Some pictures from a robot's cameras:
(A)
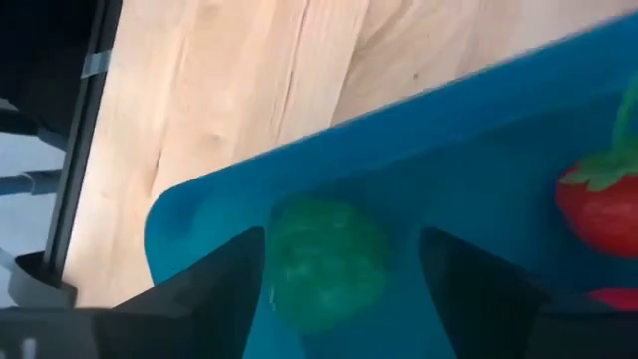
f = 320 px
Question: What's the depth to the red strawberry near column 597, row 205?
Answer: 4.0 inches.

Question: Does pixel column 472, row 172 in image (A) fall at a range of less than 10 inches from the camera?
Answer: Yes.

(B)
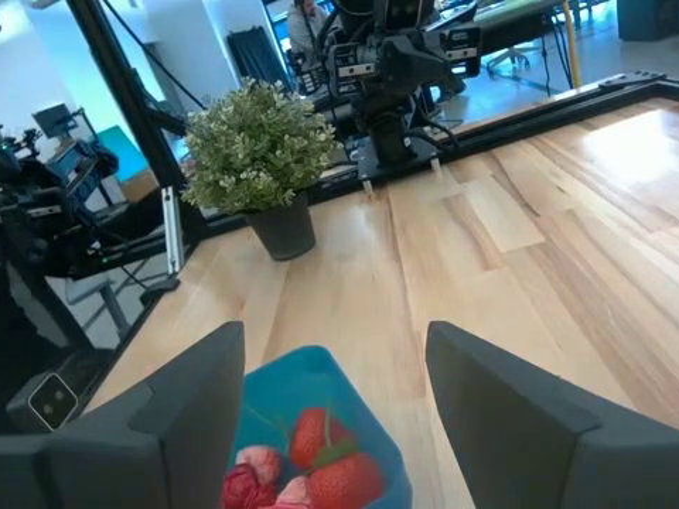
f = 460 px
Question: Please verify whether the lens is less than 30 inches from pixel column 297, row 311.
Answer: Yes.

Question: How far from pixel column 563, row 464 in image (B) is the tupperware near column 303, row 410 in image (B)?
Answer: 9.5 inches.

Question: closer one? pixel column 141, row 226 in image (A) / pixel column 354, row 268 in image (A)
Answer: Pixel column 354, row 268 in image (A).

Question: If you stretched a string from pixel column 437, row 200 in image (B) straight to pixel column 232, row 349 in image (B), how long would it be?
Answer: 21.8 inches.

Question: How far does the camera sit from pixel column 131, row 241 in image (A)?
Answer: 8.0 inches.

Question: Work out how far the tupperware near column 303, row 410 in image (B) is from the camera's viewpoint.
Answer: 11.4 inches.

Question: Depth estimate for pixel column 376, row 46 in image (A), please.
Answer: 5.9 inches.

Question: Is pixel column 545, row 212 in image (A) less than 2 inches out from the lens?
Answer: No.

